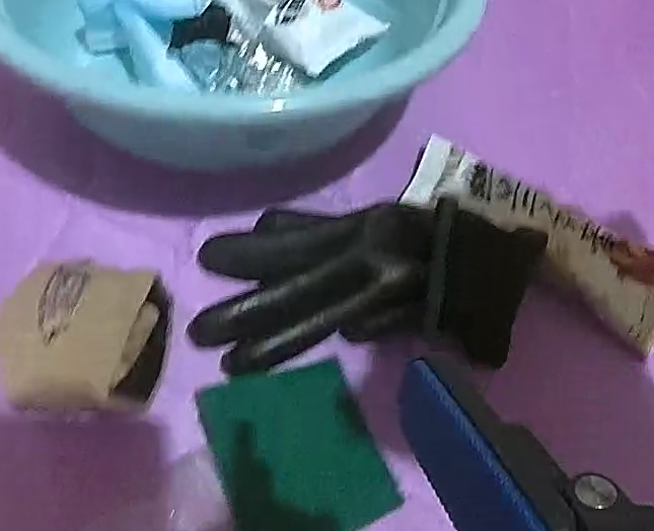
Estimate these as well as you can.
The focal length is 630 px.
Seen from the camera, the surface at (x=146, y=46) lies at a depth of 30.2 cm.
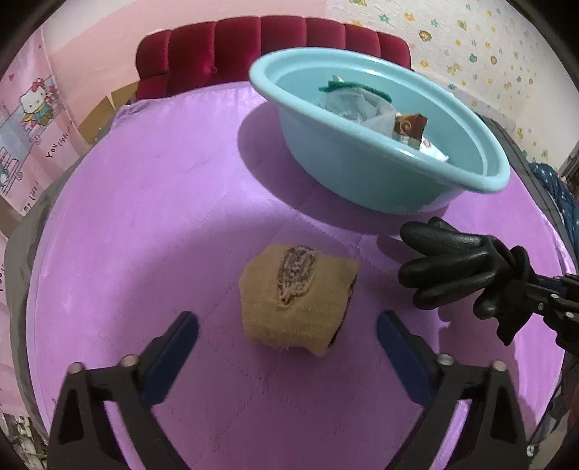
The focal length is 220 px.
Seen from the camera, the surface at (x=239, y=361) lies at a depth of 13.2 cm.
